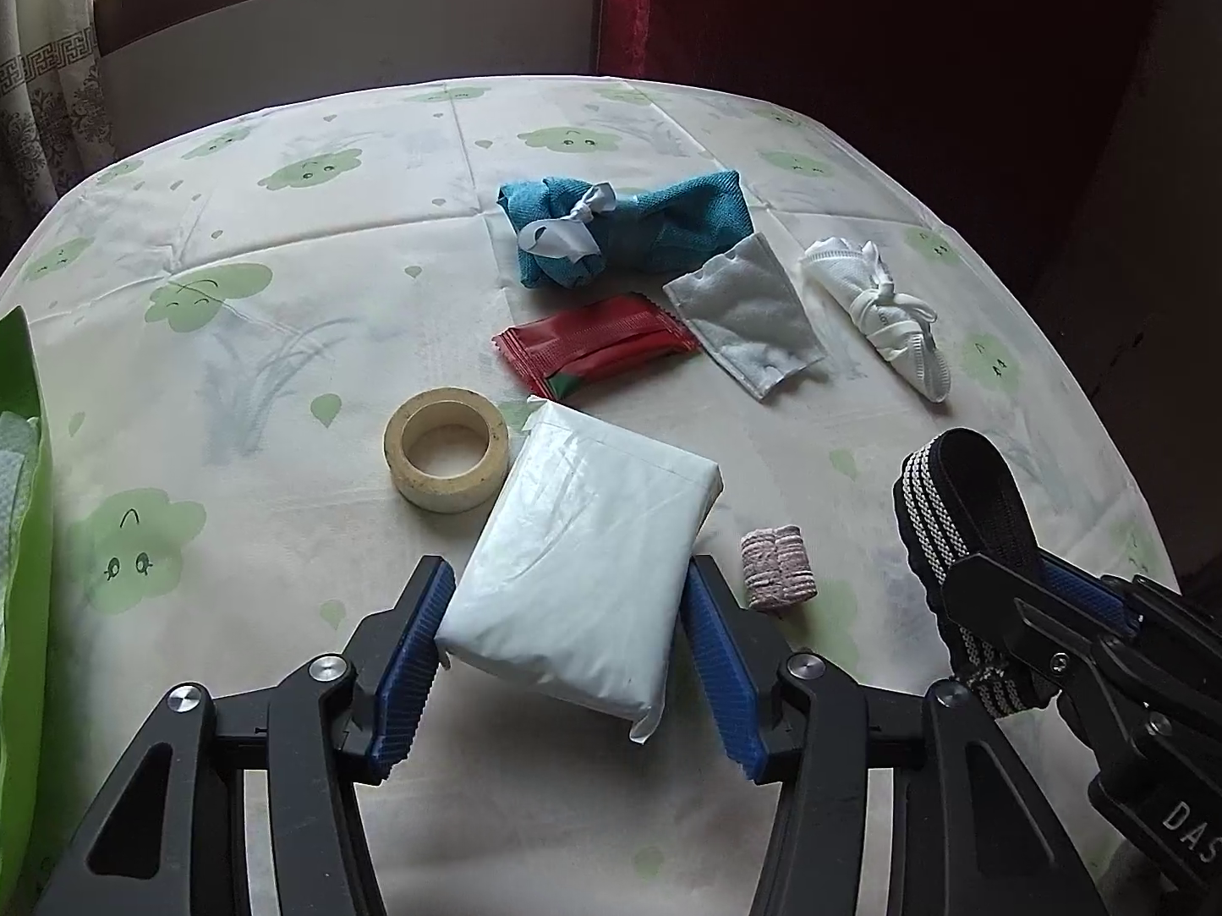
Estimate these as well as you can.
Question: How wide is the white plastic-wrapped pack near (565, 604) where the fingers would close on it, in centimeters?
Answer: around 4.6cm

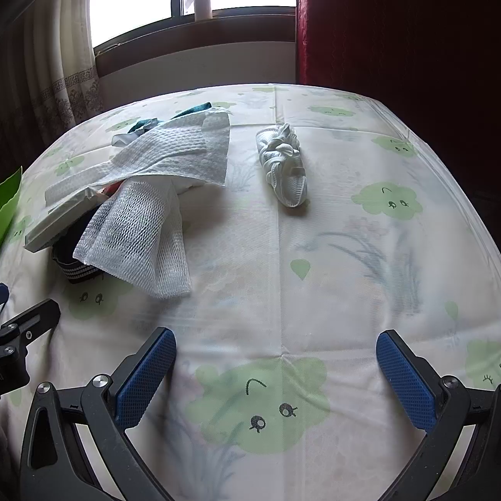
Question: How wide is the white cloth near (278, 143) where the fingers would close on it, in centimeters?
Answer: around 2.8cm

